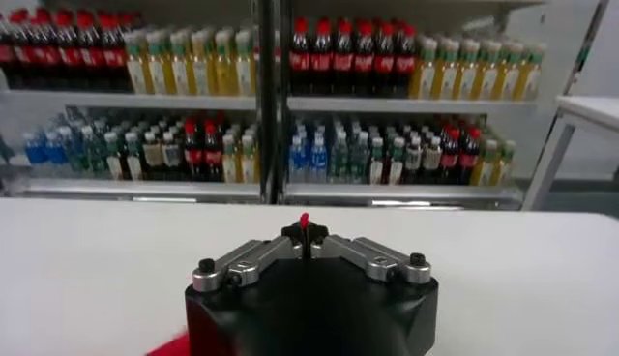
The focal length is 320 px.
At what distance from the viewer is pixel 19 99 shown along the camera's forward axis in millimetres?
1073

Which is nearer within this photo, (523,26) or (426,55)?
(426,55)

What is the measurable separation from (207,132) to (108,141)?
1.179 ft

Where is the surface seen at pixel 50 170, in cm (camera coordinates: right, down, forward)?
(-98.7, -4.1, 119.6)

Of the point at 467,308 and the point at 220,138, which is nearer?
the point at 467,308

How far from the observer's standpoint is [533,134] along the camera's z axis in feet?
3.809

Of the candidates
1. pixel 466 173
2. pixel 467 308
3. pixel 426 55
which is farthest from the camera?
pixel 466 173

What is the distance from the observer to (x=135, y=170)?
1.199m

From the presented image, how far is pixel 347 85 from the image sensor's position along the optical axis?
1.108 metres

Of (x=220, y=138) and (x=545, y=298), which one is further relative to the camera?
(x=220, y=138)

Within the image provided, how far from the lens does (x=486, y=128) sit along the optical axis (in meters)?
1.276

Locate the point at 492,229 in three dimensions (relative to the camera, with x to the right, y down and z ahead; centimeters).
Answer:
(20.1, 5.4, 35.6)

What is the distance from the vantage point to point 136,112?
4.468 feet

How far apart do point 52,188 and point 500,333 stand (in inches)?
55.99

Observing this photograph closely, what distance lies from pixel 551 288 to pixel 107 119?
1457 millimetres

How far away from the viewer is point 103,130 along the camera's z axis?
1191mm

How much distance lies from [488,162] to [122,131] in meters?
1.390

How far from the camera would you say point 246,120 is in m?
1.348

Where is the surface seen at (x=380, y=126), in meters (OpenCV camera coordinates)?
(0.280, -0.229, 1.327)

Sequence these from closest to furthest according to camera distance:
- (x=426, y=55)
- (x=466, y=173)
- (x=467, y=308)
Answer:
(x=467, y=308), (x=426, y=55), (x=466, y=173)

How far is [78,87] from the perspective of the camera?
1.083 metres

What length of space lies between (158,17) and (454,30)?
1.203 m

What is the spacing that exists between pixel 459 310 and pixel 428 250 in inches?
2.88
